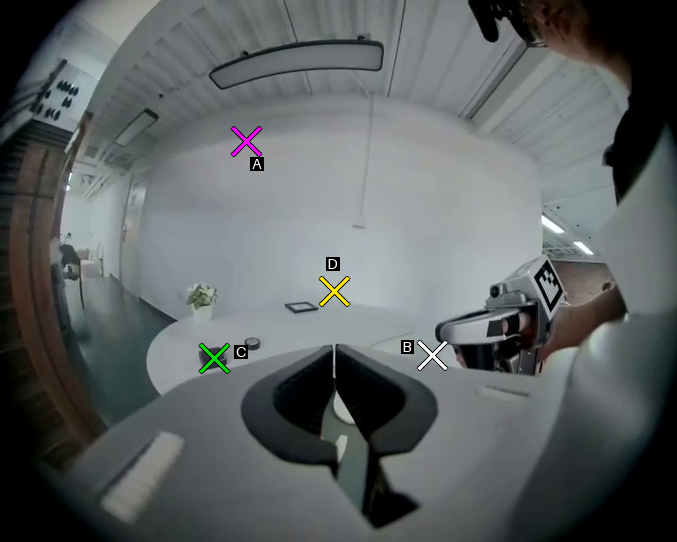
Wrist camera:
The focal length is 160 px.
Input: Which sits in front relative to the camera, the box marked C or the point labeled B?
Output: box marked C
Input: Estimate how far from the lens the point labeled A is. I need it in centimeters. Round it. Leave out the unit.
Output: 117
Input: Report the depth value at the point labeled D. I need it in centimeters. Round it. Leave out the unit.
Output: 118
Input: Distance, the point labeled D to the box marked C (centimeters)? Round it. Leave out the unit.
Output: 91
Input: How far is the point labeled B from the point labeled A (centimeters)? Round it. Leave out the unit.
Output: 258
